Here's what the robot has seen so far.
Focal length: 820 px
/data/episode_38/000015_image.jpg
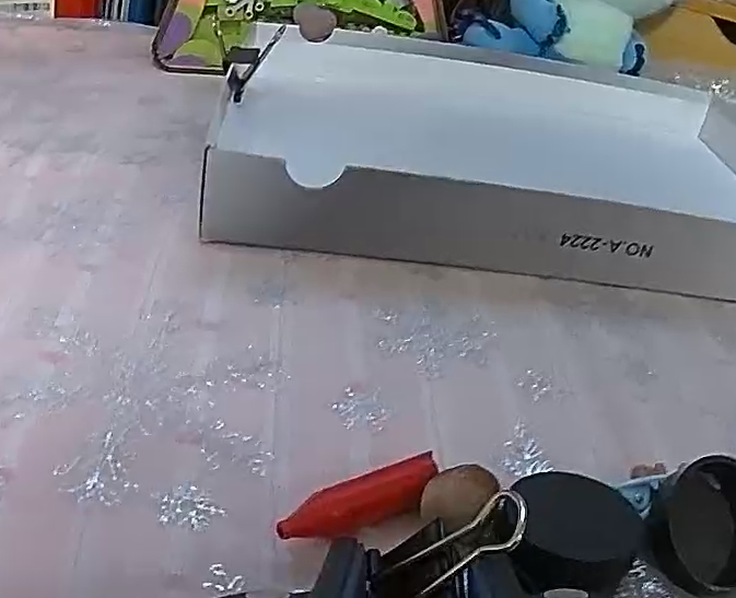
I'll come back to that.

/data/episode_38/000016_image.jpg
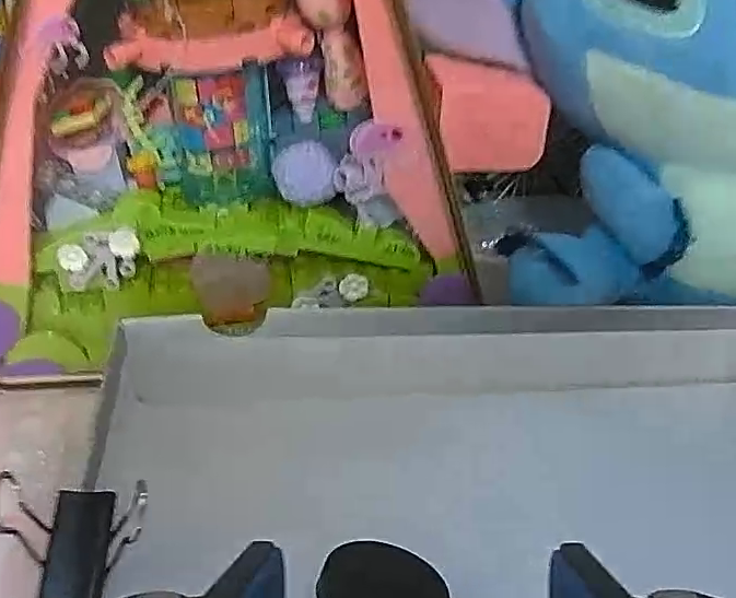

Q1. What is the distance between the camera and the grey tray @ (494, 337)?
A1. 26.3 centimetres.

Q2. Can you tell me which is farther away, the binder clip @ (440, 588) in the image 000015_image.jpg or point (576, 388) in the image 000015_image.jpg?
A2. Point (576, 388) in the image 000015_image.jpg.

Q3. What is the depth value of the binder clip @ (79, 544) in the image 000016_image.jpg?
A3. 17.5 centimetres.

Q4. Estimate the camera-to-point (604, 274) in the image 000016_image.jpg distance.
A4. 26.8 centimetres.

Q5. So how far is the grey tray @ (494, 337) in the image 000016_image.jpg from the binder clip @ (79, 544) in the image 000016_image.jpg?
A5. 14.6 centimetres.

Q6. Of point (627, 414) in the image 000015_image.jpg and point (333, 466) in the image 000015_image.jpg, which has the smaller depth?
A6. Point (333, 466) in the image 000015_image.jpg.

